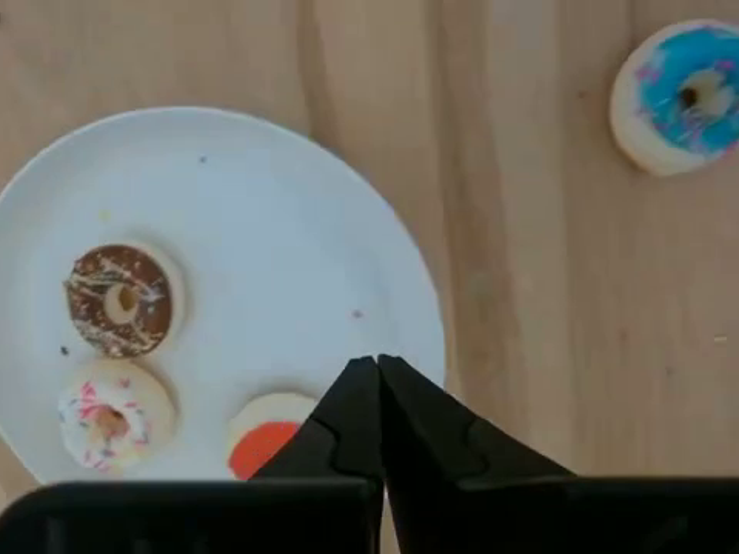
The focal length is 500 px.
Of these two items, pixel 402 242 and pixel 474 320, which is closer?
pixel 402 242

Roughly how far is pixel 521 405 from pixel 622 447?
5.0 cm

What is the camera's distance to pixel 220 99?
189mm

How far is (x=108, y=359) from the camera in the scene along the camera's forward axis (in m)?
0.207

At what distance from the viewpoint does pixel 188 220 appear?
0.197 metres

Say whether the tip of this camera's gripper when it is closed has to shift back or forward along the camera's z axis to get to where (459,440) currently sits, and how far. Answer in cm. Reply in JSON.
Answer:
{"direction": "back", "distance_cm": 4.1}

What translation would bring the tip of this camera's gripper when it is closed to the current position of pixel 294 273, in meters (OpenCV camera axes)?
(-0.031, -0.022, 0.094)

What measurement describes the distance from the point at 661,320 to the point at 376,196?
0.132 m

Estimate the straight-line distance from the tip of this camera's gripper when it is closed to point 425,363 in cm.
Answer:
9.0

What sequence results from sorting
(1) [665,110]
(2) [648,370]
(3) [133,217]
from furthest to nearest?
(2) [648,370], (3) [133,217], (1) [665,110]

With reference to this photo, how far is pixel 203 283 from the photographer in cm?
20.4

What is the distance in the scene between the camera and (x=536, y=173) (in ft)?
0.651

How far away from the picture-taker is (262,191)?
194 mm

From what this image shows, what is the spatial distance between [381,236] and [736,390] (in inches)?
6.59

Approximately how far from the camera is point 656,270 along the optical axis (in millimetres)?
209

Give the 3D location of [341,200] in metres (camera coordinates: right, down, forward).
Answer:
(-0.011, -0.028, 0.186)

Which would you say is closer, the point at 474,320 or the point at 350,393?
the point at 350,393

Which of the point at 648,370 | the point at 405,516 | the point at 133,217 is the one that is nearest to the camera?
the point at 405,516

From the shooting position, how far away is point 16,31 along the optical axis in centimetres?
18.1

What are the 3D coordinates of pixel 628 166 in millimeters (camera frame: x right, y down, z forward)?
(98, -42, 199)

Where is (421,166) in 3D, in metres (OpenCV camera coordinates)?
(0.020, -0.043, 0.197)

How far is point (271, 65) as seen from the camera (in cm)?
18.6

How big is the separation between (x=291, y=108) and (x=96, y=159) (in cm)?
7.7

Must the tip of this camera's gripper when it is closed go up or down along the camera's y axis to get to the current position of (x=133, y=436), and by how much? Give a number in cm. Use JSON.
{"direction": "down", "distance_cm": 4.7}

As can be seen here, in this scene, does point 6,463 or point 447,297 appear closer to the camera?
point 447,297

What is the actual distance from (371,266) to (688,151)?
0.377ft

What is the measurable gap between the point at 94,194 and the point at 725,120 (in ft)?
0.755
